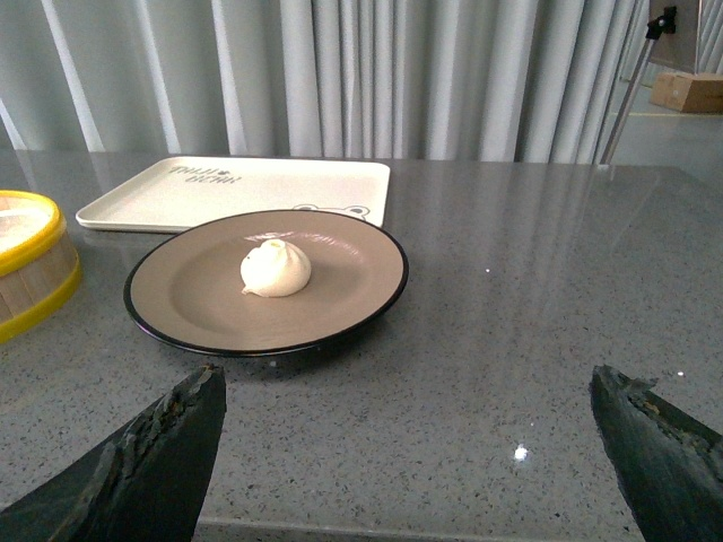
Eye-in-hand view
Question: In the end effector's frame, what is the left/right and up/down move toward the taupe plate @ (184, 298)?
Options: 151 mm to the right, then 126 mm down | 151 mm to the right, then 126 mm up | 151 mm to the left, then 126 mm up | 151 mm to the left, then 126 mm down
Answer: 151 mm to the left, then 126 mm down

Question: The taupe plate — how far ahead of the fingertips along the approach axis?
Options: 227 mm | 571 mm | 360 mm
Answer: 227 mm

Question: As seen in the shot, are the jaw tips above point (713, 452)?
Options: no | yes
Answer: yes

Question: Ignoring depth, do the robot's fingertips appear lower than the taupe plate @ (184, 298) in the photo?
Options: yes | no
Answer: yes

